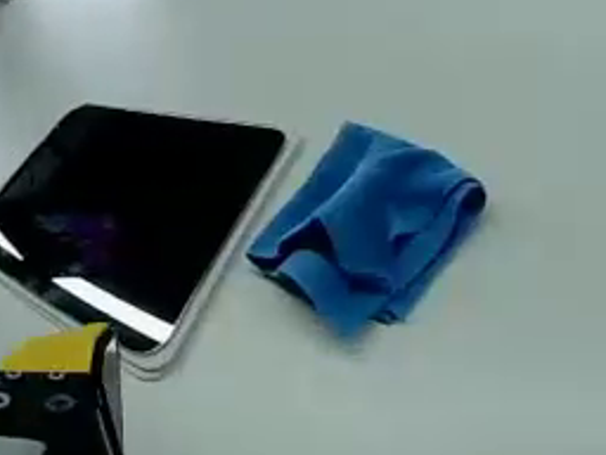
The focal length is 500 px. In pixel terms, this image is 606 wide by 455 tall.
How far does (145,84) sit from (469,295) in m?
0.32

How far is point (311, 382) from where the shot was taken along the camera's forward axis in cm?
20.1

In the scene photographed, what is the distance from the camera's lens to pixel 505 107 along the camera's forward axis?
0.27 m

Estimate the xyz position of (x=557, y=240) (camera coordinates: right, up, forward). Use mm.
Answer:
(113, -10, 205)

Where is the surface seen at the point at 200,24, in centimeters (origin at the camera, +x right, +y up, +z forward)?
(-10.4, 19.0, 44.6)

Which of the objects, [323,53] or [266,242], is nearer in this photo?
[266,242]

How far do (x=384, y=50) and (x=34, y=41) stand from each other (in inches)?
19.91

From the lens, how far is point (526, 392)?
0.560ft

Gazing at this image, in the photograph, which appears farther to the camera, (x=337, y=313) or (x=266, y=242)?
(x=266, y=242)

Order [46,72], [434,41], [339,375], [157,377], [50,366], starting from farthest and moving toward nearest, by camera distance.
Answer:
[46,72] > [434,41] > [157,377] > [339,375] > [50,366]

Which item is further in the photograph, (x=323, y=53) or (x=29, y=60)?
(x=29, y=60)

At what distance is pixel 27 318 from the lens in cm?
26.1

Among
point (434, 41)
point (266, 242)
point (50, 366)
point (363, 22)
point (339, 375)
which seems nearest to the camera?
point (50, 366)

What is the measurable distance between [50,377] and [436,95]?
263mm

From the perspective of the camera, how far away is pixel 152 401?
21.3cm

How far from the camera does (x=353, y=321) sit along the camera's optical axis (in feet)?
0.67

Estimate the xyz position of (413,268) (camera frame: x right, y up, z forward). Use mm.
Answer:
(47, -19, 215)

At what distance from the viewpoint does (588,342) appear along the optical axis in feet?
0.57

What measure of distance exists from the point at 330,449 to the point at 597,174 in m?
0.18

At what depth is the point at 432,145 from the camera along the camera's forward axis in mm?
263

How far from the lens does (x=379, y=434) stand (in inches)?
7.06

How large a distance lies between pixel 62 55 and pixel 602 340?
56.9cm

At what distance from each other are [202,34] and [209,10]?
0.05 m
